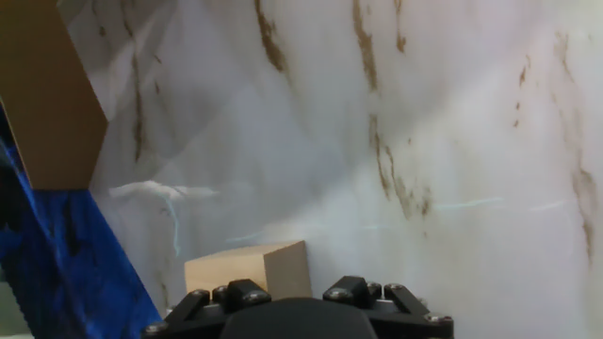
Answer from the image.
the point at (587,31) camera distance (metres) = 0.235
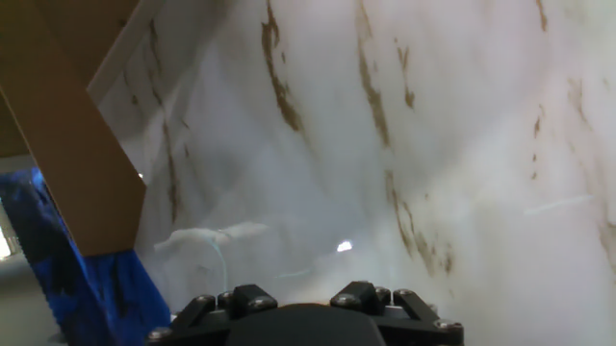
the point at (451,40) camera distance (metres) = 0.268
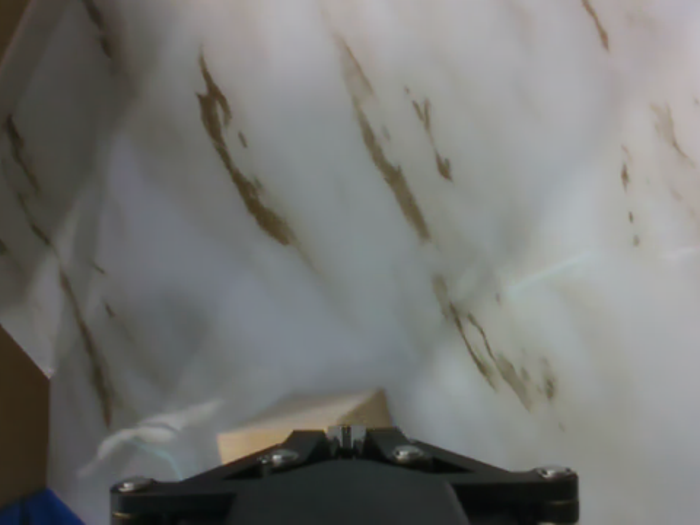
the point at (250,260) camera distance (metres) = 0.345
